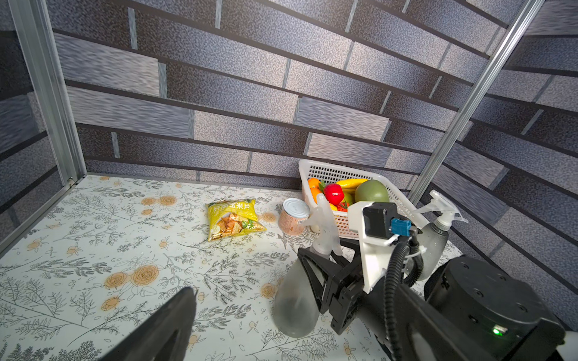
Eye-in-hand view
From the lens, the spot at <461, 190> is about 772mm away.
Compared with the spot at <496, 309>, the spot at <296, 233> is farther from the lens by 390mm.
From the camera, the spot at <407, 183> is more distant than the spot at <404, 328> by 839mm.
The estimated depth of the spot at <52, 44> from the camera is 420mm.
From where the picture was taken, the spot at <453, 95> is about 744mm away.
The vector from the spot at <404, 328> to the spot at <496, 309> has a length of 125mm.
